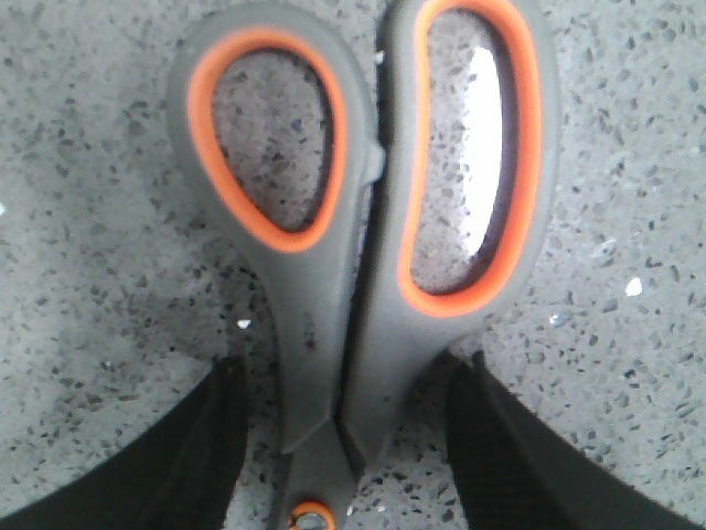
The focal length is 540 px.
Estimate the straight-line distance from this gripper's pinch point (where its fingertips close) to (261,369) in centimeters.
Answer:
2.3

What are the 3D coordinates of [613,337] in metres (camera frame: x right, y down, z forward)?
(0.058, 0.021, 0.123)

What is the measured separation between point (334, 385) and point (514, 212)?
52 millimetres

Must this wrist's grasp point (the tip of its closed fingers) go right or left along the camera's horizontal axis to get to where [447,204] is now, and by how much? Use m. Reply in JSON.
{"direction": "right", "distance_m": 0.021}

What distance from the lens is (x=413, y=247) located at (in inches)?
4.45

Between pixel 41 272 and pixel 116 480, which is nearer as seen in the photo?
pixel 116 480

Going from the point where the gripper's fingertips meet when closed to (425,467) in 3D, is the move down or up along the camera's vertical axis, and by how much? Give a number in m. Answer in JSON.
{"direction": "down", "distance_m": 0.020}

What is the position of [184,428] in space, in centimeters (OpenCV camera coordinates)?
(-2.6, 2.8, 8.3)

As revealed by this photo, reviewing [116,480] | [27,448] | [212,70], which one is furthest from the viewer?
[27,448]

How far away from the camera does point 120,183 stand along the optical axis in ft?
0.39

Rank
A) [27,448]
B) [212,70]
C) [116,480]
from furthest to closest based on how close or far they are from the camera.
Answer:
[27,448], [212,70], [116,480]

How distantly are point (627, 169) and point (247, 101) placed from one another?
0.269 feet

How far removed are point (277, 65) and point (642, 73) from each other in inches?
2.99

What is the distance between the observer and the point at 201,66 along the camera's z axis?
106mm

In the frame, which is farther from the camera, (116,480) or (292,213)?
(292,213)

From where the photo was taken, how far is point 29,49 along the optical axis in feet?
0.37

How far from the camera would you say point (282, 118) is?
0.12m

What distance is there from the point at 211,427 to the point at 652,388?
0.10 metres

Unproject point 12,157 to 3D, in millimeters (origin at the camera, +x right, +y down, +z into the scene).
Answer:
(-73, -18, 117)

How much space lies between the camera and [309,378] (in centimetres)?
11.6

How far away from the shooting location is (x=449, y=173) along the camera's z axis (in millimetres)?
118

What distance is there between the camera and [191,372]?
125mm

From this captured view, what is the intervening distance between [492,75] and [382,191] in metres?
0.03

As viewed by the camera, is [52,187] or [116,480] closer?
[116,480]

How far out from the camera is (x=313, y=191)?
11.9 centimetres

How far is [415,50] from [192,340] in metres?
0.08

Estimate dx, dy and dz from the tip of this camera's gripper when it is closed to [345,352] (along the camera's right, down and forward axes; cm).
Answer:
(-0.1, -1.0, 0.0)
